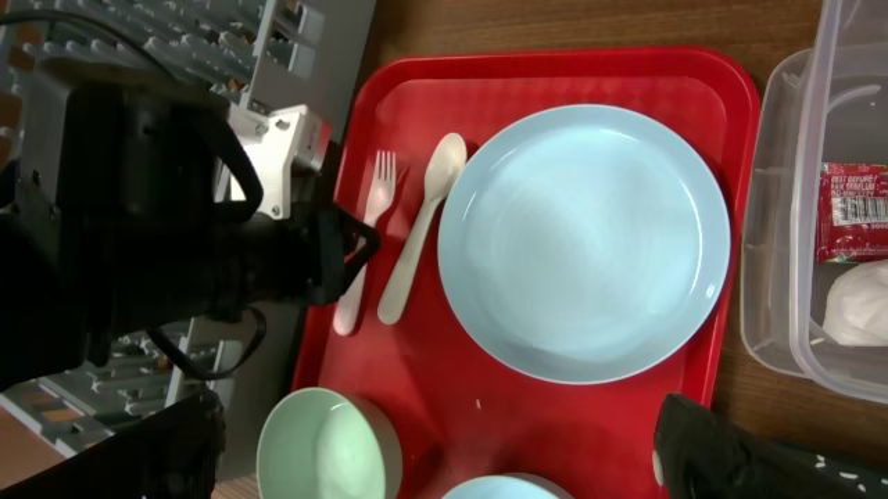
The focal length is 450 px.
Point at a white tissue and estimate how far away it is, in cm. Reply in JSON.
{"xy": [855, 323], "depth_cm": 21.9}
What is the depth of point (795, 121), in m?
0.261
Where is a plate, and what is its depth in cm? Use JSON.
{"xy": [584, 236], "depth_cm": 30.2}
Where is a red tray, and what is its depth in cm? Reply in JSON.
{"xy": [486, 422], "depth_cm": 32.0}
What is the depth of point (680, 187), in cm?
27.9
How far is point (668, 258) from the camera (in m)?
0.277
